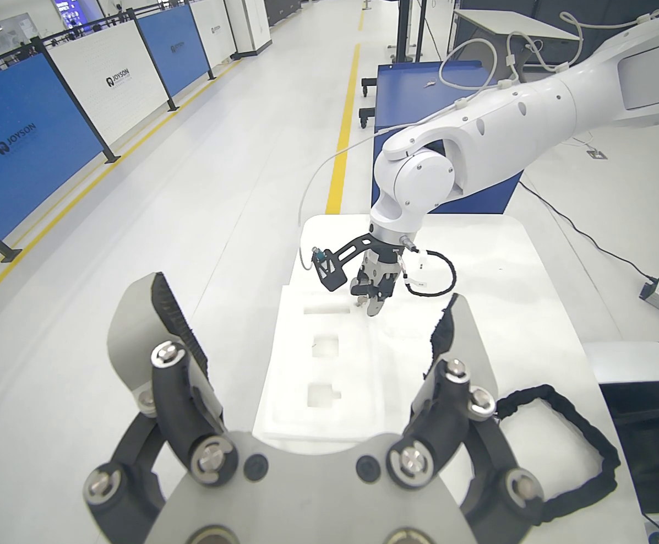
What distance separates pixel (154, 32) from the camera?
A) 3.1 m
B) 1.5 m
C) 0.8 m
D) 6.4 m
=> A
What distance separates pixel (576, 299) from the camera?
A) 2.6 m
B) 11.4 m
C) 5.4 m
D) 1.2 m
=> D
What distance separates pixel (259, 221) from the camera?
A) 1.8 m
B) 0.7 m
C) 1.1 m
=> A
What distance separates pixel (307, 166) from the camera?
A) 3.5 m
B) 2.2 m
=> B
